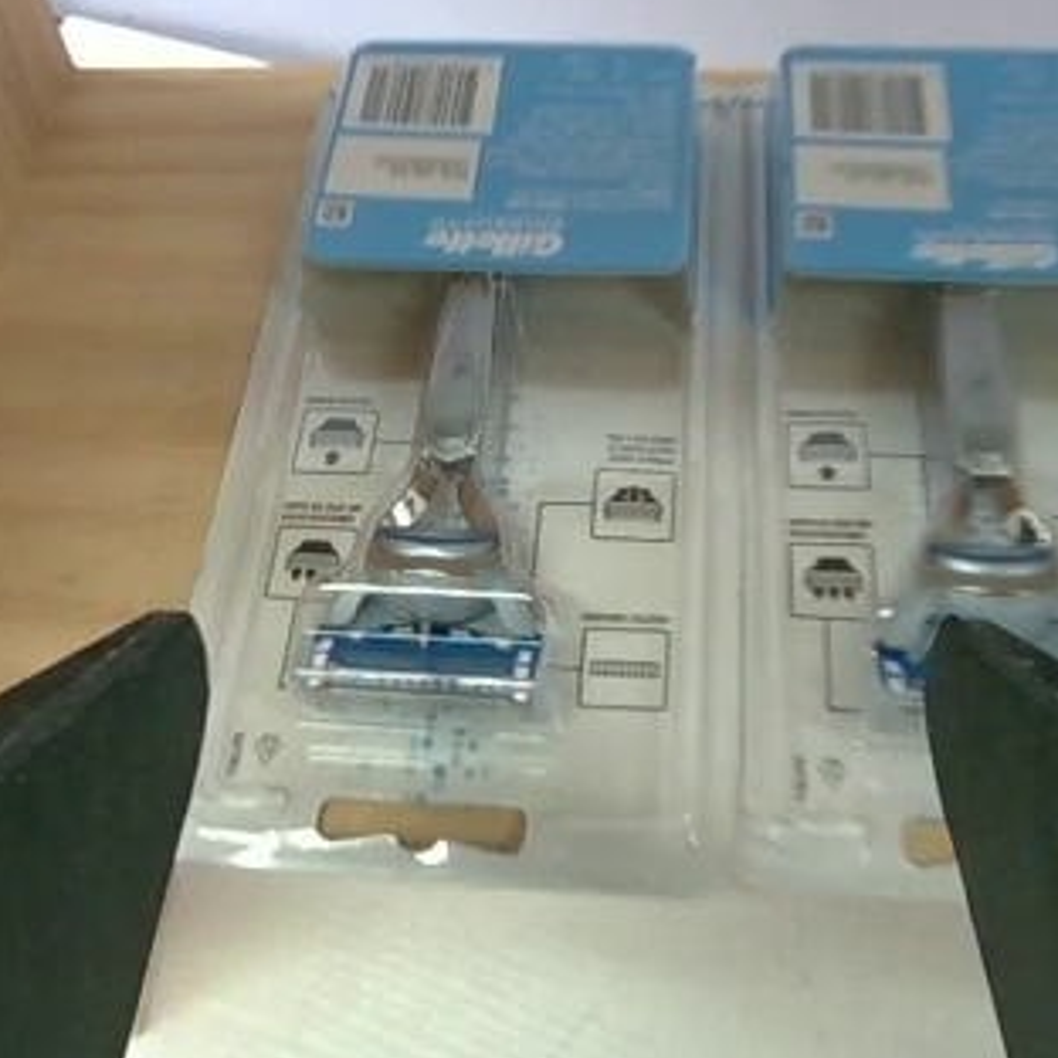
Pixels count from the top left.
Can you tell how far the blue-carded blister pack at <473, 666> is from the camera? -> 23.7 centimeters
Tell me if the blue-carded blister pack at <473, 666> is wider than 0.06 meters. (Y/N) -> Y
